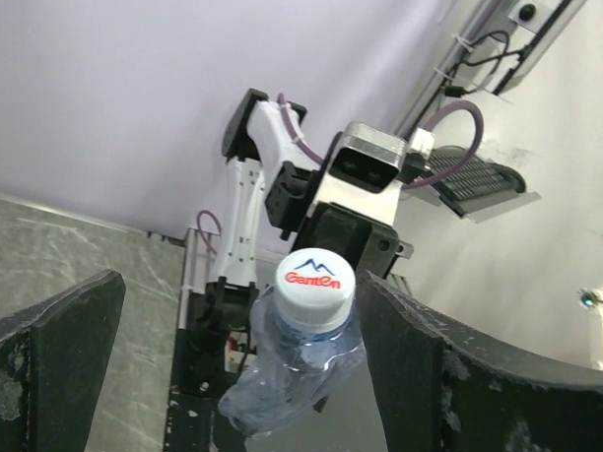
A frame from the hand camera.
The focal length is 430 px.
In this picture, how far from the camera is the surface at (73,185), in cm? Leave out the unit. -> 79.0
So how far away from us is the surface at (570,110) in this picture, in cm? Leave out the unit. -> 110.2
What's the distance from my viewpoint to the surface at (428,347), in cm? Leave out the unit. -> 9.0
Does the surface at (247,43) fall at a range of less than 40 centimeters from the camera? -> Nope
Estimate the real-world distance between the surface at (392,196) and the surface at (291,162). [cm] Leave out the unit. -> 18.2
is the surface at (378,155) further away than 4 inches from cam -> Yep
